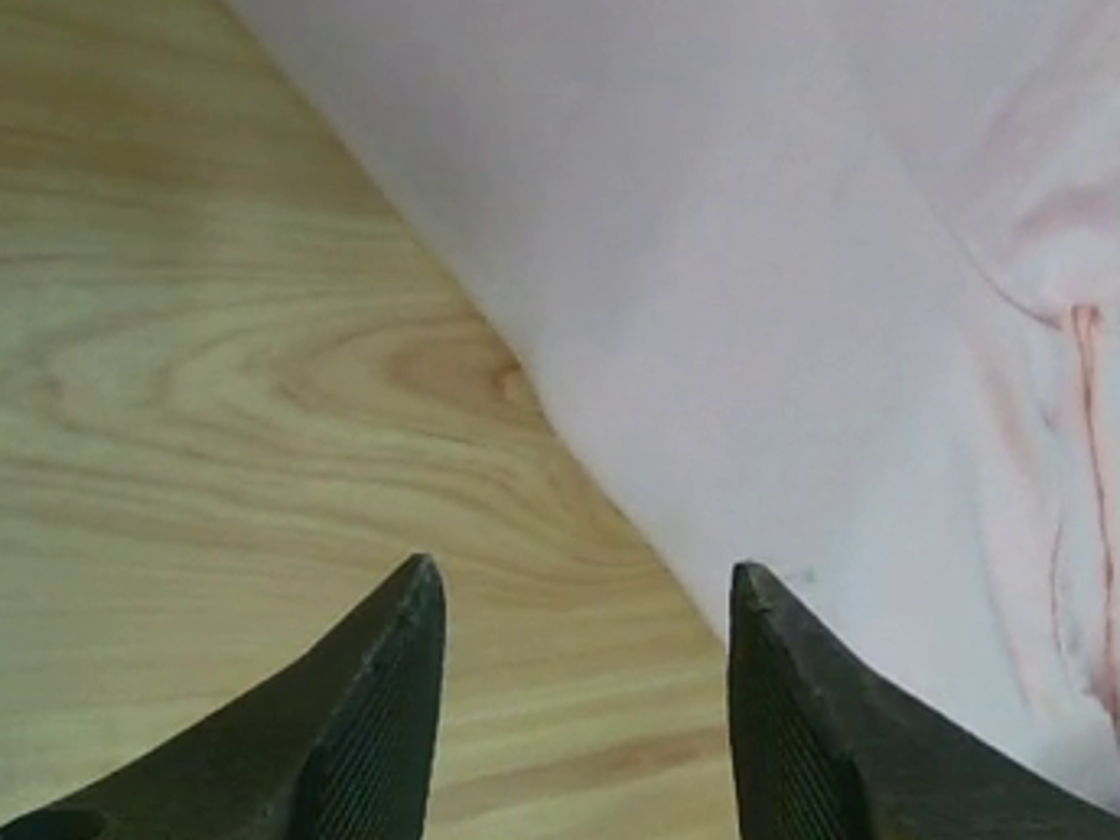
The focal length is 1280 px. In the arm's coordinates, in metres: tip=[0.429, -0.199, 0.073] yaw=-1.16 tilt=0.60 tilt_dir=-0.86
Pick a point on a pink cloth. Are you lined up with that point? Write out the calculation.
Pink cloth: pixel (883, 40)
Going straight down, the gripper lands at: (364, 335)
Gap right in the image ≈ 0.090 m
Gap up in the image ≈ 0.028 m
Image right, in the arm's axes = (cos(yaw), sin(yaw)) = (cos(-1.16), sin(-1.16)) = (0.399, -0.917)
Image up, in the arm's axes = (-sin(yaw), cos(yaw)) = (0.917, 0.399)
Move = gap right × image right + gap up × image up = 0.090 × (0.399, -0.917) + 0.028 × (0.917, 0.399) = (0.062, -0.071) m
Goal = tip + move = (0.429, -0.199) + (0.062, -0.071) = (0.491, -0.270) m
Length of the move = √(0.062² + (-0.071)²) = 0.094 m
Lined up (within 0.02 m)? 0.094 ≥ 0.02, so no
